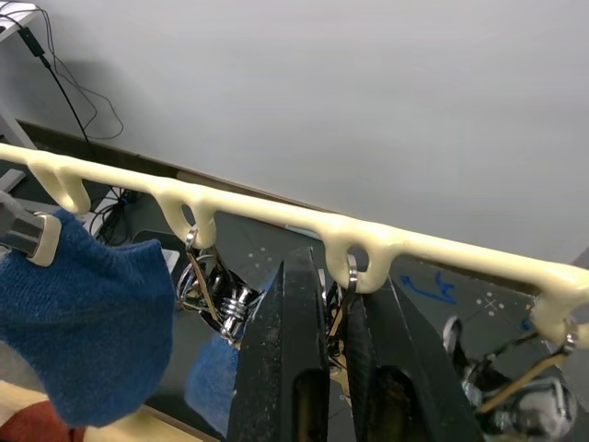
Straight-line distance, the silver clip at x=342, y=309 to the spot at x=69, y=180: 3 in.
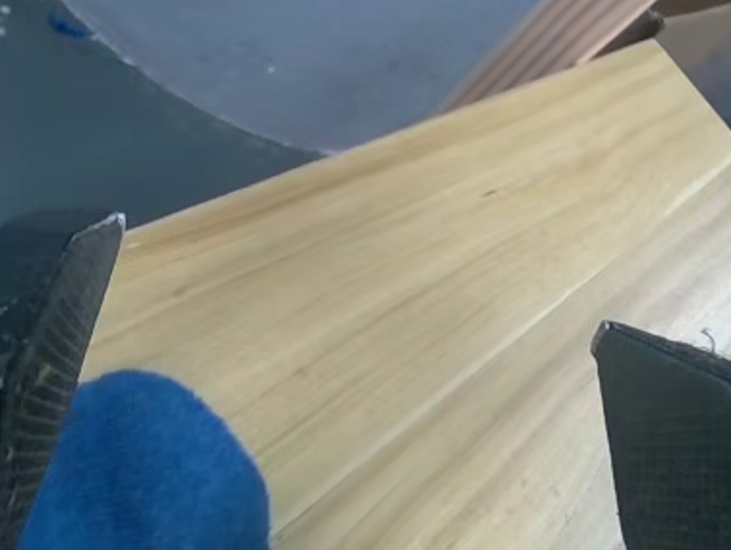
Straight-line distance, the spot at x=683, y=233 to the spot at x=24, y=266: 16 in.
